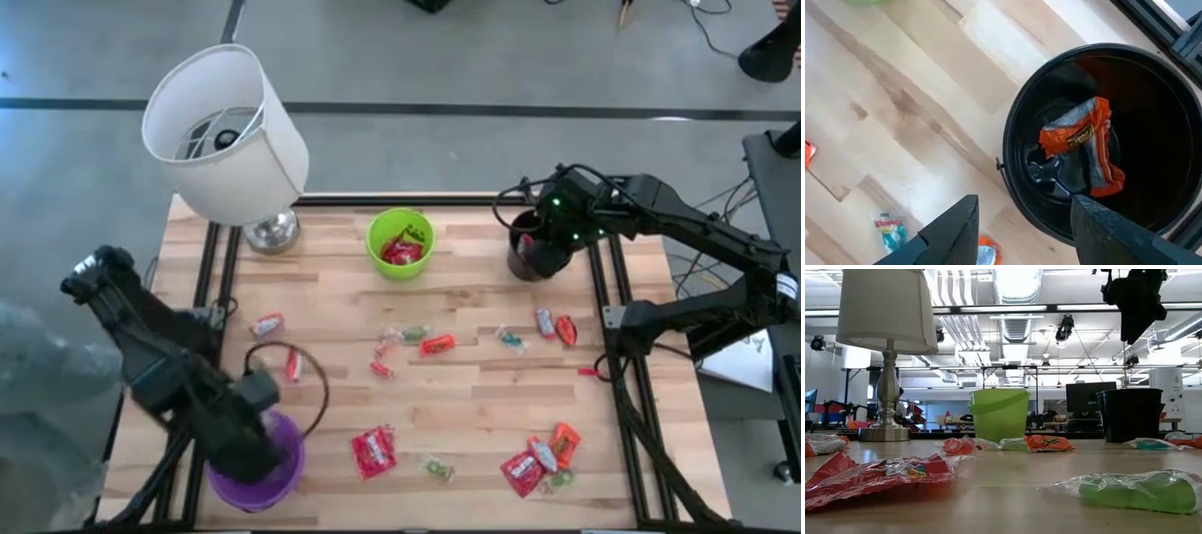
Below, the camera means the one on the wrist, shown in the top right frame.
The z-distance from the camera to the black cup at (1147, 116) is 27cm.
Measured against the claw, the orange candy at (1061, 139) lies right.
The side offset from the fingertips to the black cup at (1147, 116) works out to 12cm to the right.
